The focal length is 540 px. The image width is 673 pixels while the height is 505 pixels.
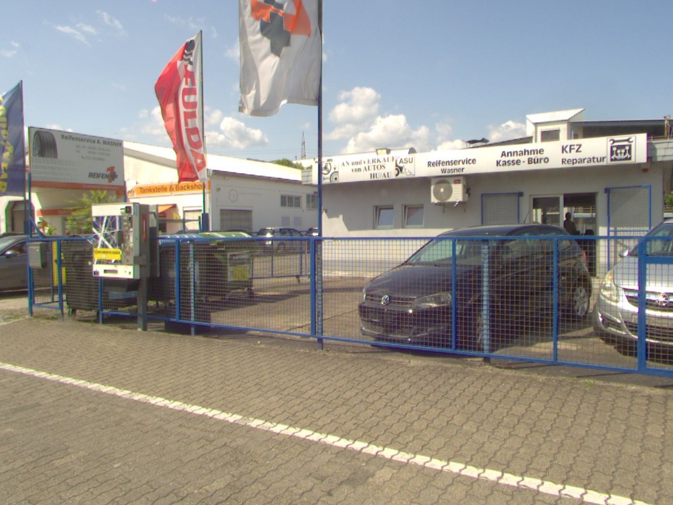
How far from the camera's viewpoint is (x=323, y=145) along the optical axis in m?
6.29

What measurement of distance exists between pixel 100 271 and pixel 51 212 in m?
34.5

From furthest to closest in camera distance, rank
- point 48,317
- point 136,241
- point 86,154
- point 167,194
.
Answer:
point 167,194
point 86,154
point 48,317
point 136,241

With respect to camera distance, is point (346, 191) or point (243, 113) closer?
point (243, 113)

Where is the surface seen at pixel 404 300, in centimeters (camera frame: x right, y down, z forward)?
(77, 53, 619)

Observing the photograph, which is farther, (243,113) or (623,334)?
(243,113)

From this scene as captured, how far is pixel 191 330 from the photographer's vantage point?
7.86m

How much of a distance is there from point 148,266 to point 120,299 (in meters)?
0.98

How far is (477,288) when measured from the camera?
5492mm

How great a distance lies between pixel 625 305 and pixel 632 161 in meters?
8.15

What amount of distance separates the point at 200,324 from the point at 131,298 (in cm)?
151

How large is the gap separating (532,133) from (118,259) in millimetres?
75340

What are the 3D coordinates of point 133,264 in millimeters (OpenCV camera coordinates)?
(-2815, 157, 7527)

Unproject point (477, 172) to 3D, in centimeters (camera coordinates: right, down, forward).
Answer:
(366, -200, 1401)

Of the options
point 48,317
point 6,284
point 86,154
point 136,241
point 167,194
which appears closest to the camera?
point 136,241

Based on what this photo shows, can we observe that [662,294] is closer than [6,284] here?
Yes

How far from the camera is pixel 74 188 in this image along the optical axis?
1016cm

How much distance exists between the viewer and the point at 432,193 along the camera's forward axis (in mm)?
14866

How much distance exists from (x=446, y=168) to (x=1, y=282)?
11.2m

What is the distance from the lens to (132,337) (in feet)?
23.6

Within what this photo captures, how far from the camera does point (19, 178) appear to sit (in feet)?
56.2

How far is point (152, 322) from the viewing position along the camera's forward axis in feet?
29.7

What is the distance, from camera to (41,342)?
23.2ft
